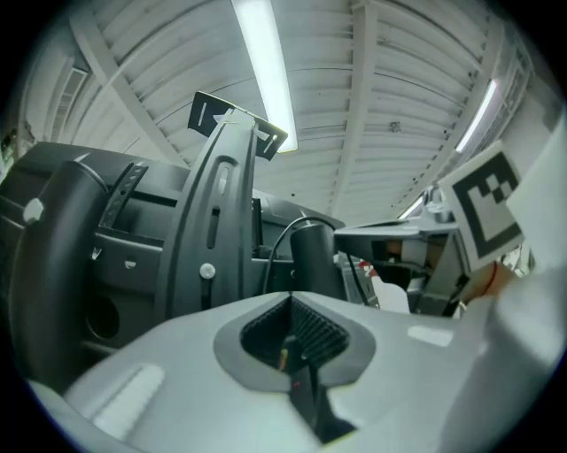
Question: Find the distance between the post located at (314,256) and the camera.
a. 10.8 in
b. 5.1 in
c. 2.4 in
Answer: b

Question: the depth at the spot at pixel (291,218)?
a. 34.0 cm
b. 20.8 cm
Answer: a

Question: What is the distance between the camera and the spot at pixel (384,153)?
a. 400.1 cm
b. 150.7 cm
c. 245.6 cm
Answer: b

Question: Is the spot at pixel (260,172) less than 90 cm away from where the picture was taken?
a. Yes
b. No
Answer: b

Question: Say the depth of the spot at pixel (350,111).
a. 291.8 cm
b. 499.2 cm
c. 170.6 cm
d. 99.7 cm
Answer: d

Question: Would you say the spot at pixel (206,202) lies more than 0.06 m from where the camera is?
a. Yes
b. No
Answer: a

